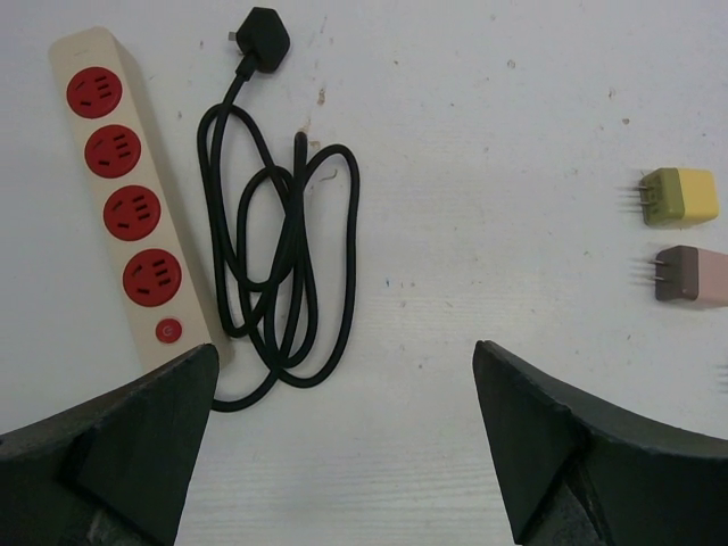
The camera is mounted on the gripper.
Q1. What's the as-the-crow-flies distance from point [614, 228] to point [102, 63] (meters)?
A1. Roughly 0.393 meters.

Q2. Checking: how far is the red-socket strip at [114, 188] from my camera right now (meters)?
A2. It's 0.282 meters away.

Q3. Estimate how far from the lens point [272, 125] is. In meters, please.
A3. That's 0.335 meters.

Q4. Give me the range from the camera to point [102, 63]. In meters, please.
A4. Estimated at 0.296 meters.

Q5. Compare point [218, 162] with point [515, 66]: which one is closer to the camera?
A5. Point [218, 162] is nearer the lens.

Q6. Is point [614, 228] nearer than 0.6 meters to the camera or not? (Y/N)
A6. Y.

